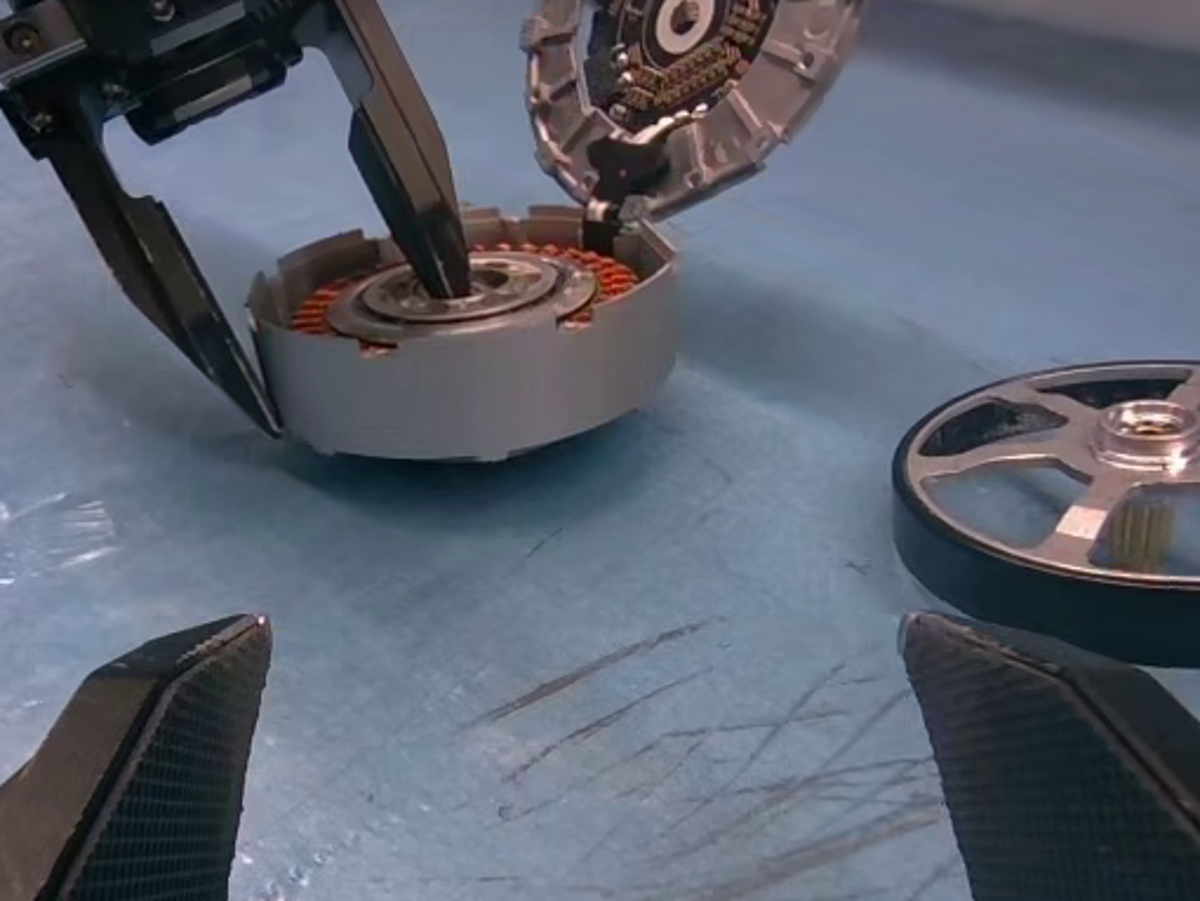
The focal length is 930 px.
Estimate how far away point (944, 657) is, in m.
0.09
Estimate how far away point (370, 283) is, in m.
0.22
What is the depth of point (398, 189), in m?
0.19
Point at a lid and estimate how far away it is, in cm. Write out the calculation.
Position in the image: (683, 74)
Edges: (528, 97), (822, 97)
Apparent span = 822 - 528 = 294 px
True span ≈ 7.2 cm
Depth = focal length * true span / apparent span = 930 * 7.2 / 294 = 22.8 cm
